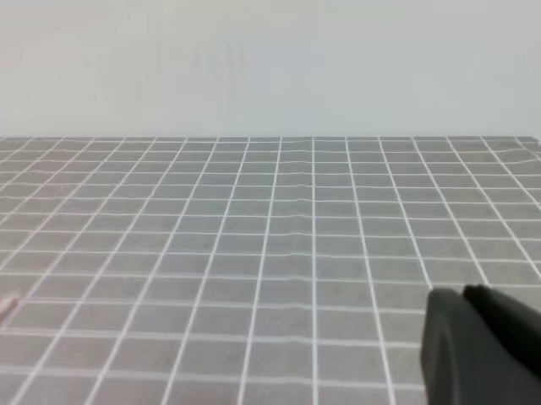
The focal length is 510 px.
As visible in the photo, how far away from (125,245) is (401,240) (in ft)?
0.87

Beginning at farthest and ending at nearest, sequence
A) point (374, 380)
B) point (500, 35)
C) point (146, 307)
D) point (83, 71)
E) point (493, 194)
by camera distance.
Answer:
1. point (83, 71)
2. point (500, 35)
3. point (493, 194)
4. point (146, 307)
5. point (374, 380)

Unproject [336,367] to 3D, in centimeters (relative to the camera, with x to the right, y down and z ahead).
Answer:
(5.0, 10.0, 34.3)

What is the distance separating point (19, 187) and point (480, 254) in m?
0.52

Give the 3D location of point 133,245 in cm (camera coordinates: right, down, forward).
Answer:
(-12.2, 2.8, 49.3)

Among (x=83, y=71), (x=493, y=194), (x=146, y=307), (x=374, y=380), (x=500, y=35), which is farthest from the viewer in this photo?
(x=83, y=71)

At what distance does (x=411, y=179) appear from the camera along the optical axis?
24.19 inches

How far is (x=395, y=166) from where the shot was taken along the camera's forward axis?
0.65m

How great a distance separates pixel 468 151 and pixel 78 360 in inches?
21.85

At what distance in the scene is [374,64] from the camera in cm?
68.9

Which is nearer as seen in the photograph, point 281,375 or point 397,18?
point 281,375

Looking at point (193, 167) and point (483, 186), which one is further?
point (193, 167)

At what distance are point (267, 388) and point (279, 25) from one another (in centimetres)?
50.0

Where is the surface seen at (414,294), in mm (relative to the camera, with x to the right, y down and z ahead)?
(123, 62, 412)

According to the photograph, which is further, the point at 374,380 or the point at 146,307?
the point at 146,307

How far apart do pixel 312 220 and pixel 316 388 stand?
229 mm

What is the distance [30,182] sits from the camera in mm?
637

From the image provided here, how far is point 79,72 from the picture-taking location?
2.380 ft

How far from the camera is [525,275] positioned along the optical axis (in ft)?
1.42

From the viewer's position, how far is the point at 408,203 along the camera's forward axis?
21.91 inches

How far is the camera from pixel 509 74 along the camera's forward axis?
68.1cm

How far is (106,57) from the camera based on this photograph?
713mm

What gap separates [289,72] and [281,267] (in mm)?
350
